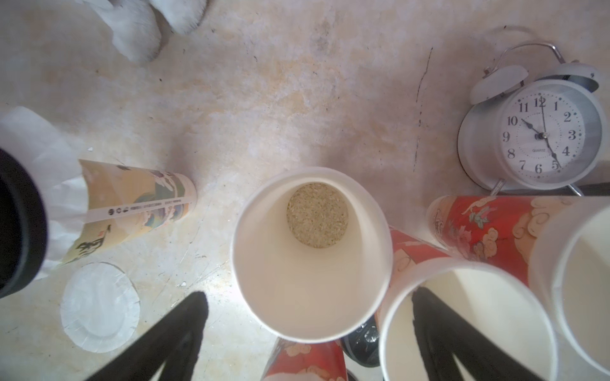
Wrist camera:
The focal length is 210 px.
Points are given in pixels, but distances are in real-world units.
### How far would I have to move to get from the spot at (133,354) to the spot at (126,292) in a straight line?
33.0 cm

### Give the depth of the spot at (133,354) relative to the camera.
6.3 cm

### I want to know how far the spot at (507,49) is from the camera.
26.2 cm

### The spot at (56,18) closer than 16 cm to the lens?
No

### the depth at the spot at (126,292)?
30.4 cm

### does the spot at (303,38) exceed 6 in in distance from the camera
Yes

